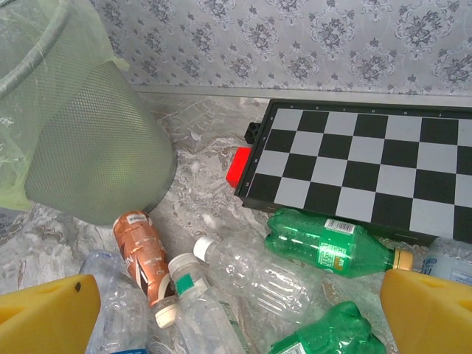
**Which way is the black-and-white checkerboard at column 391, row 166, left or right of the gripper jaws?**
Right

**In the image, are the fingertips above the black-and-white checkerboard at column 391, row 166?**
No

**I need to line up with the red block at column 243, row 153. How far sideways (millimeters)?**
11 mm right

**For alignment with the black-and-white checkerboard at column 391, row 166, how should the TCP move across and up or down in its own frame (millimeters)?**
191 mm right, then 67 mm down

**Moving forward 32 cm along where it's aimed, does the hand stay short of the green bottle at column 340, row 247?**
No

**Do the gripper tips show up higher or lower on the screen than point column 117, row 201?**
Lower

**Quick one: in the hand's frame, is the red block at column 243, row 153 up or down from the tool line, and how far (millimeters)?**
86 mm down

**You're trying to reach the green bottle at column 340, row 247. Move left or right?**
Right

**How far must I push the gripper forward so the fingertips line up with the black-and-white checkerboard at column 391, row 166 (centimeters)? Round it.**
Approx. 26 cm

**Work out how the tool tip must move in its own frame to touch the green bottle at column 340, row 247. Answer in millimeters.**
111 mm right, then 129 mm down, then 178 mm forward

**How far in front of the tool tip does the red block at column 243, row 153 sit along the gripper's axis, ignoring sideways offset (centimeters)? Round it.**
Approx. 36 cm

